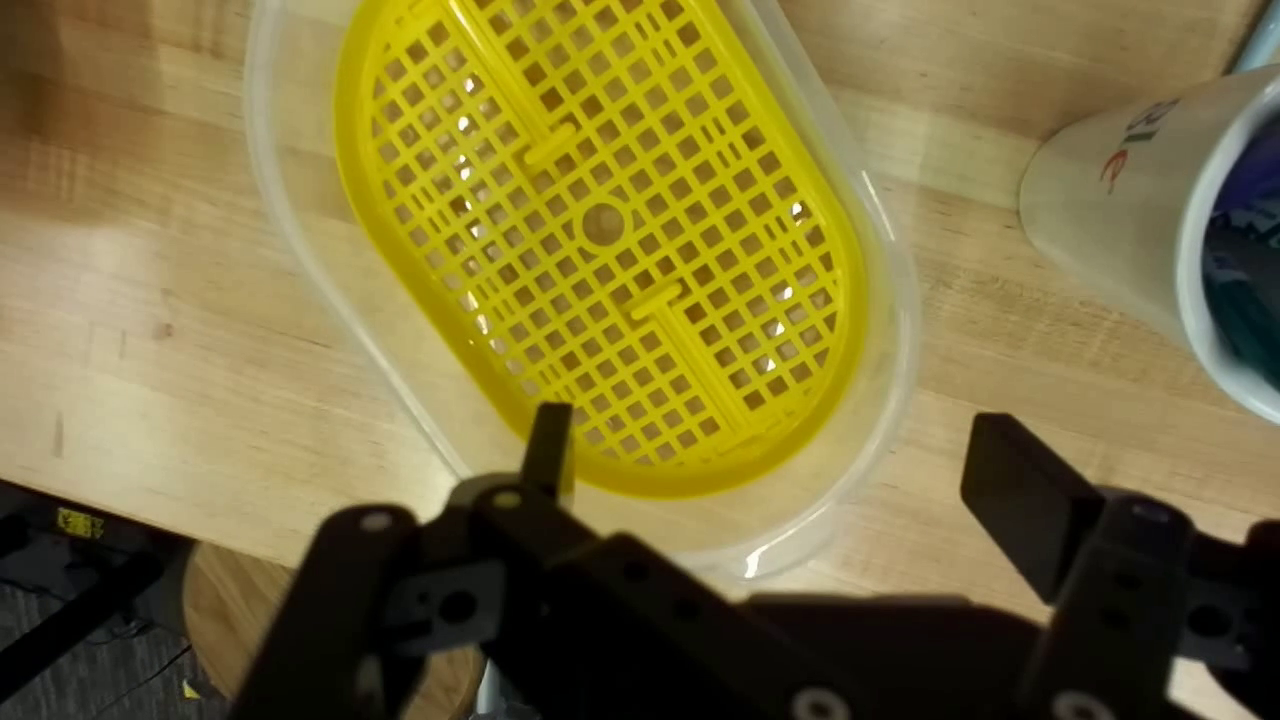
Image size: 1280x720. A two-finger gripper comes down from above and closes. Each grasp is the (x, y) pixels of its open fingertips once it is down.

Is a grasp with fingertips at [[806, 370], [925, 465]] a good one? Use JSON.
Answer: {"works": true}

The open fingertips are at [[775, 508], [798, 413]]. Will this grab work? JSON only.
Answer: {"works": true}

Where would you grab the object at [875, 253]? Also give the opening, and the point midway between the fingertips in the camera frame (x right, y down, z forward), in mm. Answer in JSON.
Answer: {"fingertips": [[826, 287], [913, 440]], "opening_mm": 67, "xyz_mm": [83, 1, 268]}

